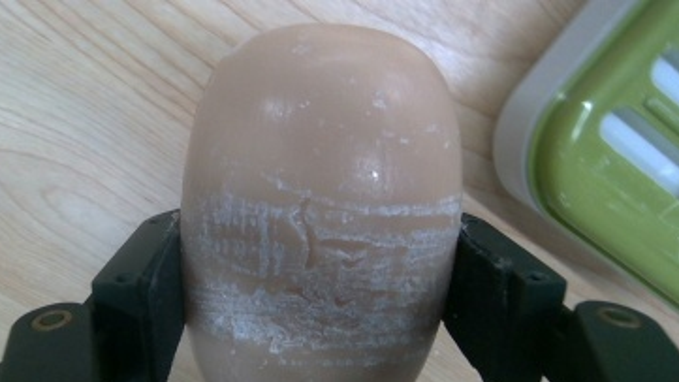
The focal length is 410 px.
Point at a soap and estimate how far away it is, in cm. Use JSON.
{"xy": [318, 217], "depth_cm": 6.8}
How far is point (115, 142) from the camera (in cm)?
12.9
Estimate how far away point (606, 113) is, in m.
0.114
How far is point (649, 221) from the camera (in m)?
0.112
